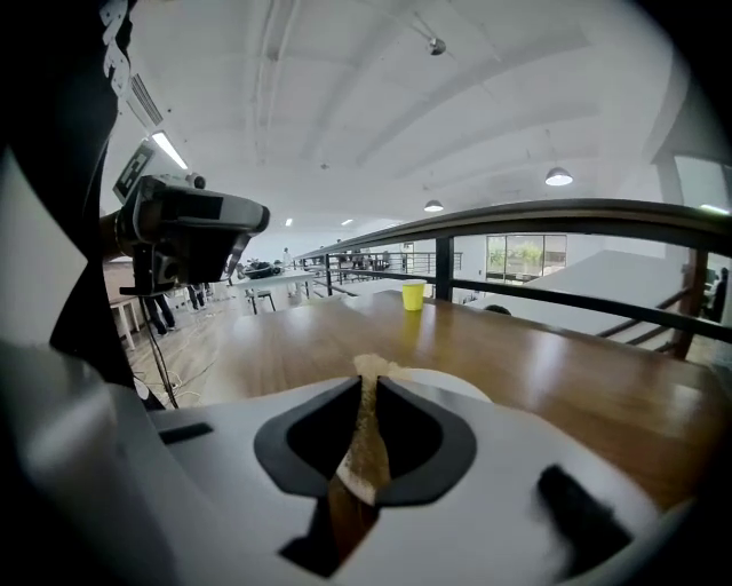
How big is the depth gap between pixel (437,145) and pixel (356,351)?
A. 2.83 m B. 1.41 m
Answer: A
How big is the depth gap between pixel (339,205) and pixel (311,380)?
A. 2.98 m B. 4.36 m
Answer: B
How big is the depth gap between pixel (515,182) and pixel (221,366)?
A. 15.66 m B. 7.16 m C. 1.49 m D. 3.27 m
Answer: D
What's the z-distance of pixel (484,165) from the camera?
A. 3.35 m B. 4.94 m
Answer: A
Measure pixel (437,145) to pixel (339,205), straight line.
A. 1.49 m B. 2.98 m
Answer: B
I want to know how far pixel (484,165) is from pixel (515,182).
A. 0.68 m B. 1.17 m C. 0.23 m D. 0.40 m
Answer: B
